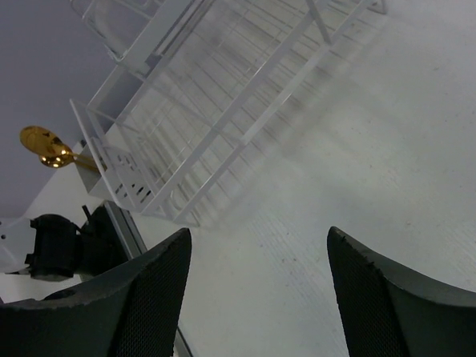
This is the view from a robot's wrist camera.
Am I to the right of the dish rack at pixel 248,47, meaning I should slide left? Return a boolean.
True
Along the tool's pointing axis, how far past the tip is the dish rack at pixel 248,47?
About 419 millimetres.
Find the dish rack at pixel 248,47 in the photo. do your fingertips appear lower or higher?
Lower.
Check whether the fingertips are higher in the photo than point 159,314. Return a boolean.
True.
